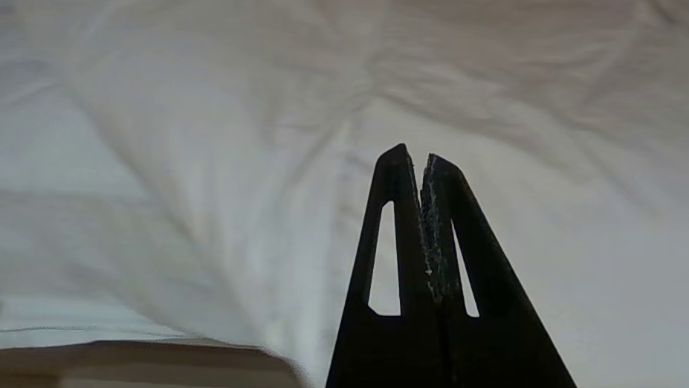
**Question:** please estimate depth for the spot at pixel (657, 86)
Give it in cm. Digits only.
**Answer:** 49.3

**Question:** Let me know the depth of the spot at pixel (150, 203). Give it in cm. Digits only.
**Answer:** 47.3

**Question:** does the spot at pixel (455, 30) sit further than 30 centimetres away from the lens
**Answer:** Yes

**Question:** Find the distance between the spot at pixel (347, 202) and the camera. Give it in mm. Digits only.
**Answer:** 410

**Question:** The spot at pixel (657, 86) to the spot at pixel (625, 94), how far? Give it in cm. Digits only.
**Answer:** 4.2

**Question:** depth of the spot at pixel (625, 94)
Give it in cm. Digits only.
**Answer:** 48.9

